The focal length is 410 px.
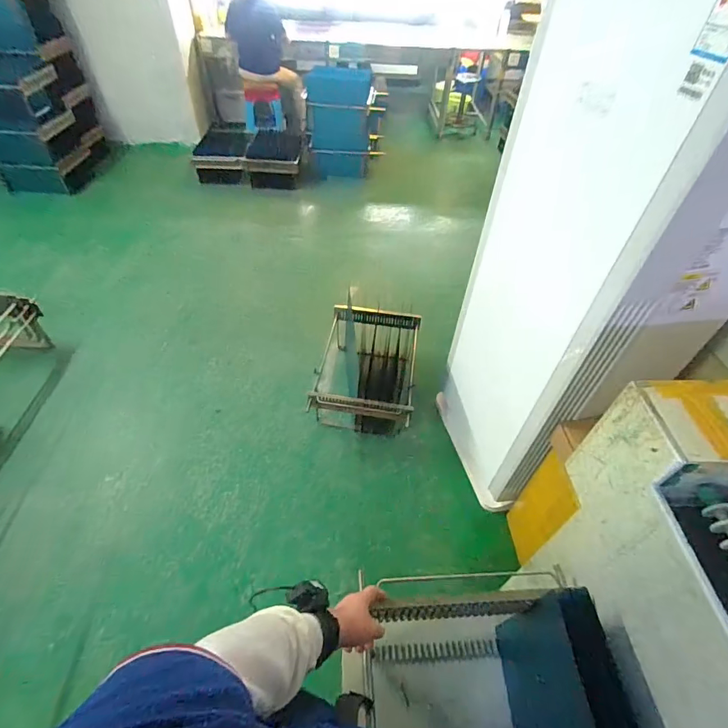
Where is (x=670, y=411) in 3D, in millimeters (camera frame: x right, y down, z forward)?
(441, 68, 593)

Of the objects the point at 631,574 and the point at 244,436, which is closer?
the point at 631,574

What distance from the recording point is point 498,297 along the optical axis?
53.26 inches

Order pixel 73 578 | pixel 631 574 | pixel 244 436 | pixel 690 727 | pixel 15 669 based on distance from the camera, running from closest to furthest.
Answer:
pixel 690 727, pixel 631 574, pixel 15 669, pixel 73 578, pixel 244 436

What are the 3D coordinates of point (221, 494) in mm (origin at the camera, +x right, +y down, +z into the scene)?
(-539, 492, 1560)

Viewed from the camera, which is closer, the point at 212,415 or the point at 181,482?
the point at 181,482

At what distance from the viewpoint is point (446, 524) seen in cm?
144.2

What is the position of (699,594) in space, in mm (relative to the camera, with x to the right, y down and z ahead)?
(404, 277, 496)

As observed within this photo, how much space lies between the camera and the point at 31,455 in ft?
5.403

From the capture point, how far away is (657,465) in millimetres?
579

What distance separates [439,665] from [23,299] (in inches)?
82.99

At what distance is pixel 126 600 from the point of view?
1318 millimetres

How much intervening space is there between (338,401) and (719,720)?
1.261 metres

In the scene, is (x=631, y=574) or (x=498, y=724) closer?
(x=631, y=574)

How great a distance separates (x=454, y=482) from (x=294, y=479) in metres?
0.624

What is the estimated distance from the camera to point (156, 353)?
2142 millimetres

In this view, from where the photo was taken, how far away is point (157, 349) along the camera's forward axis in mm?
2159

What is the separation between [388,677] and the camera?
0.831 m

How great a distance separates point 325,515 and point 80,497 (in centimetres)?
93.3

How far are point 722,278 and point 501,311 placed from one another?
59.0cm

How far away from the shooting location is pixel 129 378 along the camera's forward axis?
2020 millimetres

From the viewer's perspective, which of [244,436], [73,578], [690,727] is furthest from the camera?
[244,436]

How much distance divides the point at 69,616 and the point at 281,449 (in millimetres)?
843
